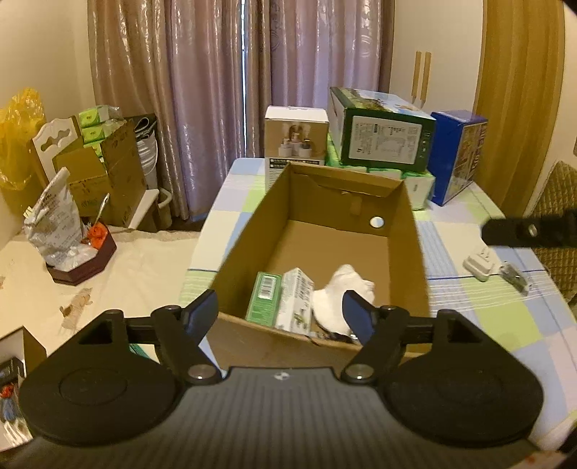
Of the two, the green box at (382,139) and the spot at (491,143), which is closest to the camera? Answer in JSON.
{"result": "green box at (382,139)"}

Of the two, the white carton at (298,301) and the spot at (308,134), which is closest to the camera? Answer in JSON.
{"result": "white carton at (298,301)"}

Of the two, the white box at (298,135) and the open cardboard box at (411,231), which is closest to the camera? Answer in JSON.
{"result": "open cardboard box"}

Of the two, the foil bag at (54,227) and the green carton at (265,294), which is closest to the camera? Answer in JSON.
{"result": "green carton"}

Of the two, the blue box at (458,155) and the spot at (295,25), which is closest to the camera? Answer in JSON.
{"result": "blue box at (458,155)"}

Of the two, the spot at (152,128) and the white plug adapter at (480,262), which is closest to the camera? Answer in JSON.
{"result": "white plug adapter at (480,262)"}

